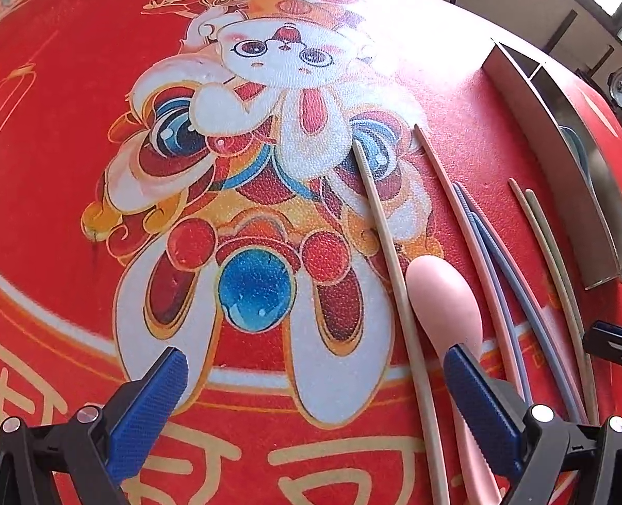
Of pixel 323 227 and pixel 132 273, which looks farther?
pixel 323 227

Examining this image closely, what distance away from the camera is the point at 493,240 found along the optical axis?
0.569ft

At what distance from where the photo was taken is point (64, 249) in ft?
0.421

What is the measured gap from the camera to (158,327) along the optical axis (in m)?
0.125

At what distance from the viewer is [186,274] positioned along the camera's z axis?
0.450ft

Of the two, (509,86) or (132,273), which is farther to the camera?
(509,86)

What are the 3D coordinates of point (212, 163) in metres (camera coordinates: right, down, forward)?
(-0.054, -0.049, 0.163)

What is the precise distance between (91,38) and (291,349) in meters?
0.332

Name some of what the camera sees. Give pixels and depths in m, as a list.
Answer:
- beige chopstick (398, 270): 0.153 m
- pink spoon (445, 296): 0.140 m

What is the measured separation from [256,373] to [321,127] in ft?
0.479

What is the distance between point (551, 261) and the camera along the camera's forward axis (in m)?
0.178

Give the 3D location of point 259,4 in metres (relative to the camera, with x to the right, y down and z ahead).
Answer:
(-0.053, -0.256, 0.251)

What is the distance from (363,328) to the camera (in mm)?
142

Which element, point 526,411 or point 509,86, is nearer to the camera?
point 526,411

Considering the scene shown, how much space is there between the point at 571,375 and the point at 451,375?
141mm

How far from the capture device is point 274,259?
148 millimetres

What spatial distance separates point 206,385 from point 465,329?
0.119 m

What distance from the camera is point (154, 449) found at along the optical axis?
10.4 centimetres
